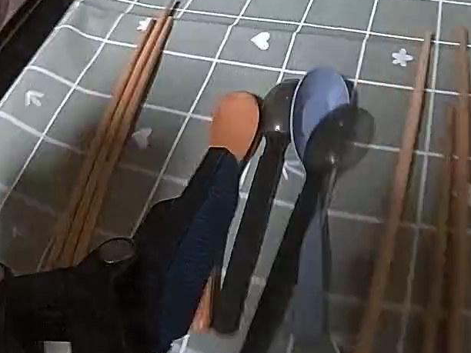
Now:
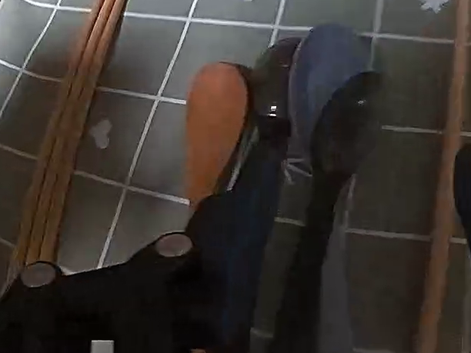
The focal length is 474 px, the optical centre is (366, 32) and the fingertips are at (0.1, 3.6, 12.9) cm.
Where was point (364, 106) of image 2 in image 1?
[343, 128]
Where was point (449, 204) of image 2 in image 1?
[399, 199]
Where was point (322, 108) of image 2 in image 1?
[313, 127]
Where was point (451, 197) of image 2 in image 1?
[402, 195]
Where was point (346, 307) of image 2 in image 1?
[320, 265]
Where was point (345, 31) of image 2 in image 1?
[333, 75]
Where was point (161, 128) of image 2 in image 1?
[190, 136]
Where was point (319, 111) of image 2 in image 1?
[311, 129]
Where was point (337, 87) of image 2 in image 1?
[325, 113]
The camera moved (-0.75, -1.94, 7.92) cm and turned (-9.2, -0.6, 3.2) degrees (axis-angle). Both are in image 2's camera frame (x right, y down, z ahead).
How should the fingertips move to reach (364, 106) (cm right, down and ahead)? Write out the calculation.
In image 1: (343, 128)
Lens distortion: small
Corrected for the turn = (343, 128) rotated by (9.2, 0.6, -3.2) degrees = (352, 52)
Disparity in y = 52 − 106 = -54 px
Pixels from centre = 52 − 32 = 20 px
Depth = (focal length × move down − pixels from centre × move ahead) / disparity = (474 × (-1.94) − 20 × 7.92) / (-54) = (-919.56 − 158.4) / (-54) = -1077.96 / (-54) = 20.0 cm
Right of the camera = (x − centre x) × depth / focal length = (364 − 366) × 20.0 / 474 = -0.1 cm
Down from the camera = (y − centre y) × depth / focal length = (106 − 32) × 20.0 / 474 = 3.1 cm
From the fingertips = (right, down, depth) − fingertips = (-0.1, 3.1, 20.0) − (0.1, 3.6, 12.9) = (-0.2, -0.5, 7.1) cm
Between the fingers? no
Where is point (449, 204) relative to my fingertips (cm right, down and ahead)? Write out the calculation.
In image 1: (399, 199)
Lens distortion: significant, but it mostly cancels in the depth
Corrected for the turn = (399, 199) rotated by (9.2, 0.6, -3.2) degrees = (409, 115)
Disparity in y = 115 − 204 = -89 px
Pixels from centre = 115 − 32 = 83 px
Depth = (focal length × move down − pixels from centre × move ahead) / disparity = (474 × (-1.94) − 83 × 7.92) / (-89) = (-919.56 − 657.36) / (-89) = -1576.92 / (-89) = 17.7 cm
Right of the camera ≈ 3.3 cm
Down from the camera ≈ 6.8 cm
From the fingertips = (right, down, depth) − fingertips = (3.3, 6.8, 17.7) − (0.1, 3.6, 12.9) = (3.2, 3.2, 4.8) cm
Between the fingers? no
